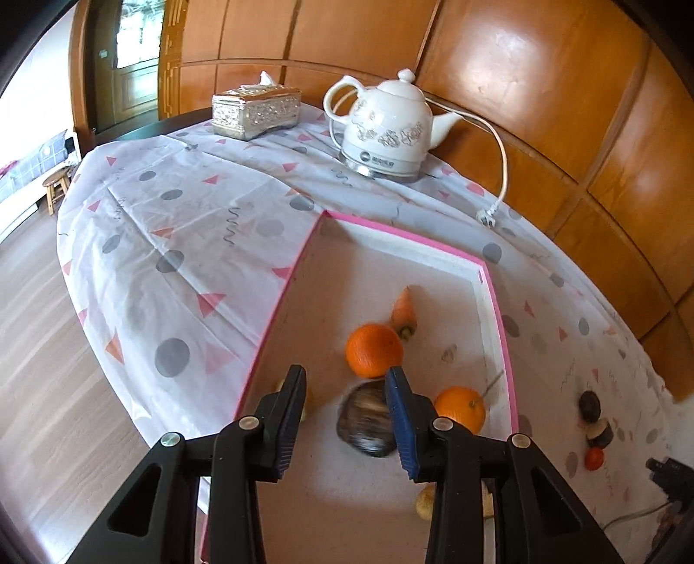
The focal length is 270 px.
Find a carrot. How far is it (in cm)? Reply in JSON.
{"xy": [404, 313], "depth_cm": 21.0}
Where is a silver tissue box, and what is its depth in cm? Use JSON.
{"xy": [256, 108], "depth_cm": 39.4}
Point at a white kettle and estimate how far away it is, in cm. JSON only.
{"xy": [384, 129], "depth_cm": 34.3}
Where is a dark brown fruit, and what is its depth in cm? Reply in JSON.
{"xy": [367, 421], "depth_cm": 14.7}
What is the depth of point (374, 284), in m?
0.247
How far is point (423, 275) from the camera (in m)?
0.270
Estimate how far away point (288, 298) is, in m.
0.199
